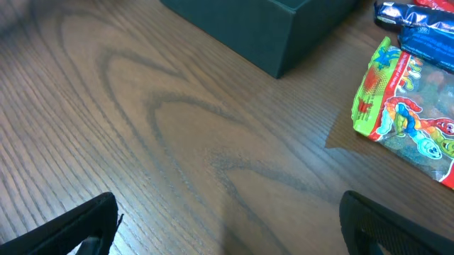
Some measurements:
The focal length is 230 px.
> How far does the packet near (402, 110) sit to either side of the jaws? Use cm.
15.9 centimetres right, roughly.
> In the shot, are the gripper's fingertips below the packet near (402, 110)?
Yes.
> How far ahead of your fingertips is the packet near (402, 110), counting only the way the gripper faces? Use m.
Close to 0.122 metres.
